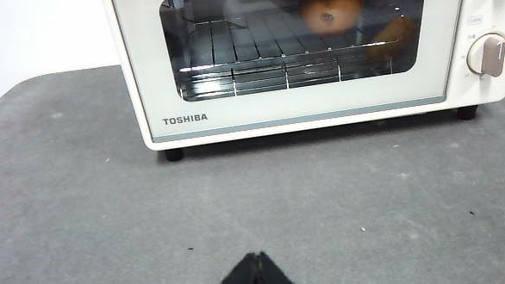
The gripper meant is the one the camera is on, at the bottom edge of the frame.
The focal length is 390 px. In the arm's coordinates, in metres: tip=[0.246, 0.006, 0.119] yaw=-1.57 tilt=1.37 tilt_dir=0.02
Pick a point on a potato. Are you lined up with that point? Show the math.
Potato: pixel (395, 34)
Spot straight below the gripper: below the image
Offset right in the image ≈ 0.125 m
Offset up in the image ≈ 0.281 m
Image right, in the arm's axes = (cos(yaw), sin(yaw)) = (cos(-1.57), sin(-1.57)) = (0.001, -1.000)
Image up, in the arm's axes = (-sin(yaw), cos(yaw)) = (1.000, 0.001)
Move = offset right × image right + offset up × image up = 0.125 × (0.001, -1.000) + 0.281 × (1.000, 0.001) = (0.281, -0.125) m
New position = tip + move = (0.246, 0.006) + (0.281, -0.125) = (0.527, -0.119) m
Length of the move = √(0.281² + (-0.125)²) = 0.308 m
Lined up (within 0.02 m)? 0.308 ≥ 0.02, so no
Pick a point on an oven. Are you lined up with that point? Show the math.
Oven: pixel (302, 118)
Spot straight below the gripper: below the image
Offset right in the image ≈ 0.040 m
Offset up in the image ≈ 0.277 m
Image right, in the arm's axes = (cos(yaw), sin(yaw)) = (cos(-1.57), sin(-1.57)) = (0.001, -1.000)
Image up, in the arm's axes = (-sin(yaw), cos(yaw)) = (1.000, 0.001)
Move = offset right × image right + offset up × image up = 0.040 × (0.001, -1.000) + 0.277 × (1.000, 0.001) = (0.277, -0.040) m
New position = tip + move = (0.246, 0.006) + (0.277, -0.040) = (0.523, -0.034) m
Length of the move = √(0.277² + (-0.040)²) = 0.280 m
Lined up (within 0.02 m)? 0.280 ≥ 0.02, so no
